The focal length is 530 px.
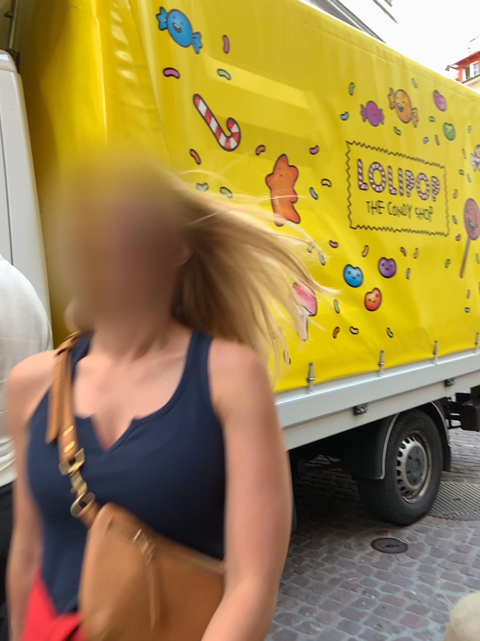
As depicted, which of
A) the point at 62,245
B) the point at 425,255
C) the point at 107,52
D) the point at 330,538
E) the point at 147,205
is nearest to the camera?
the point at 147,205

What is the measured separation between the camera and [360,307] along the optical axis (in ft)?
9.00

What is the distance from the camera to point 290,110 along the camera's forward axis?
2.43 meters

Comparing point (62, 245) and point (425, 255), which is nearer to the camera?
point (62, 245)

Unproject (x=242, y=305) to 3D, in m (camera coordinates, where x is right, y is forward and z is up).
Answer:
(0.00, 0.79, 0.02)

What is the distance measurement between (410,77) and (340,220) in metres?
1.14

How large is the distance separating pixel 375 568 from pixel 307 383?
103 cm

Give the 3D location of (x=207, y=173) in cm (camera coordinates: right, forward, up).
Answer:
(-13, 209, 57)

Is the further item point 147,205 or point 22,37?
point 22,37

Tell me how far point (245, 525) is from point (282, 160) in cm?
198

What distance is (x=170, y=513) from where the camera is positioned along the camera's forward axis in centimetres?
67

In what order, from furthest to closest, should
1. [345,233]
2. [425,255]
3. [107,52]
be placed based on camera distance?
[425,255], [345,233], [107,52]

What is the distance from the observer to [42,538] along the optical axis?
931 millimetres

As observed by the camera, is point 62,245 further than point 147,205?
Yes

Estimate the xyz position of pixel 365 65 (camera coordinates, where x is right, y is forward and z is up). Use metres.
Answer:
(0.65, 2.80, 1.33)

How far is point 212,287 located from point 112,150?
3.89ft

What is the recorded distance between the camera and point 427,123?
3.27m

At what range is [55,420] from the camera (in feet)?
2.57

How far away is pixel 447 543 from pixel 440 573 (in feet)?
1.16

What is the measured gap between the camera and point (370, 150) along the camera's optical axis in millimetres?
2828

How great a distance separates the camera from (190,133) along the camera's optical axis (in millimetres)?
2018

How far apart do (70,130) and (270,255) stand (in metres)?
1.43

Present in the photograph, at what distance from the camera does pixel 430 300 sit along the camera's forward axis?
3.23 metres
